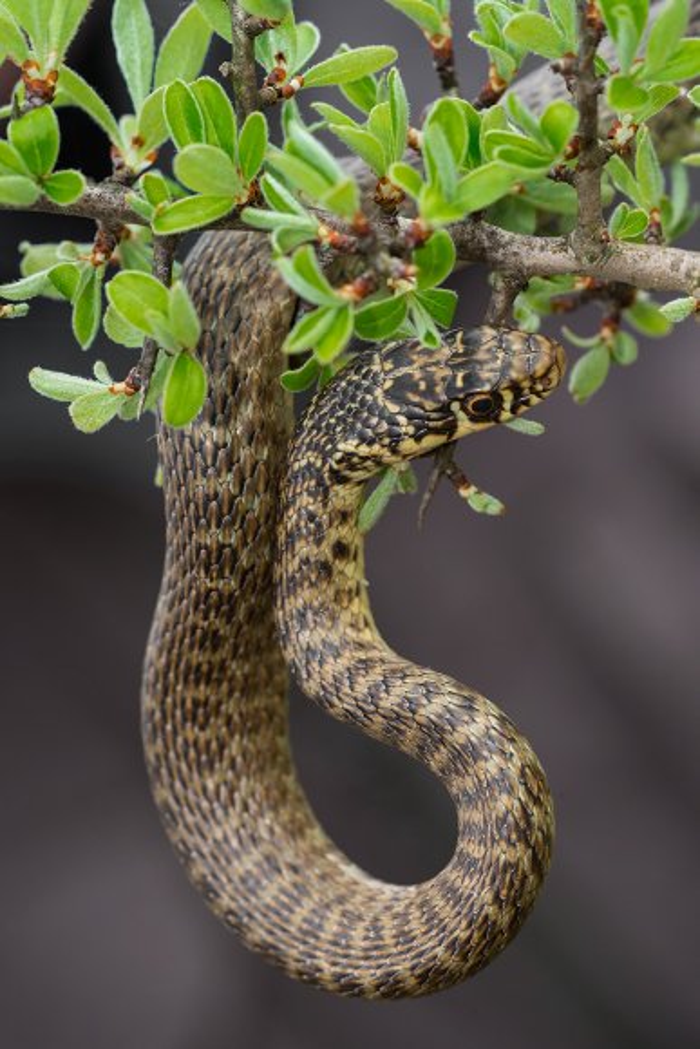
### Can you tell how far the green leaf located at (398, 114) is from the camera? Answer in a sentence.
The picture puts the green leaf located at (398, 114) at a depth of 29.5 cm.

